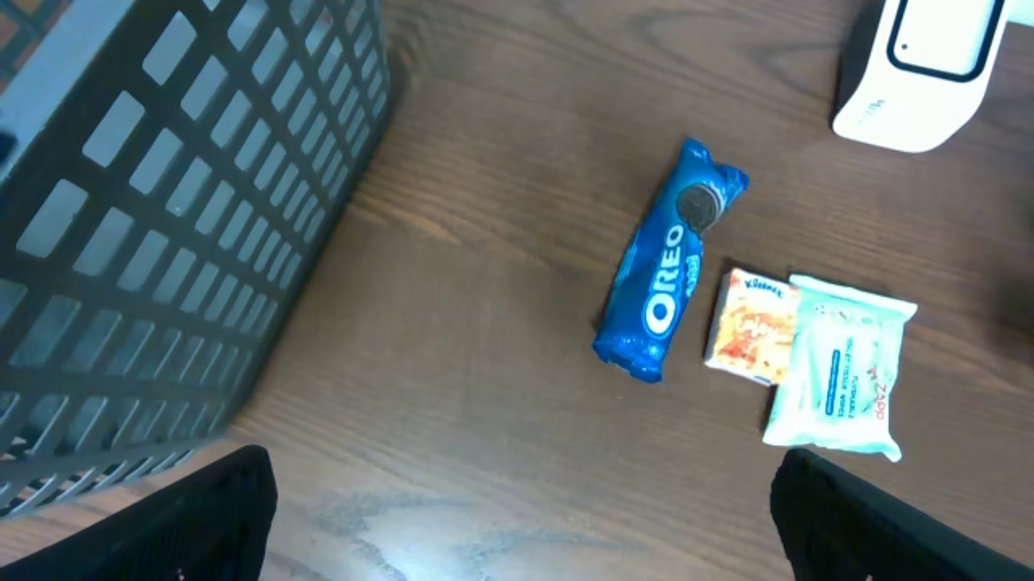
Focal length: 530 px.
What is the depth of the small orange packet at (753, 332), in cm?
38.2
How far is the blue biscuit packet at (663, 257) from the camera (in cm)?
39.6
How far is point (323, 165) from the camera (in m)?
0.346
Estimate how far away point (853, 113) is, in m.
0.416
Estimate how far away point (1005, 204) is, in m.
0.430
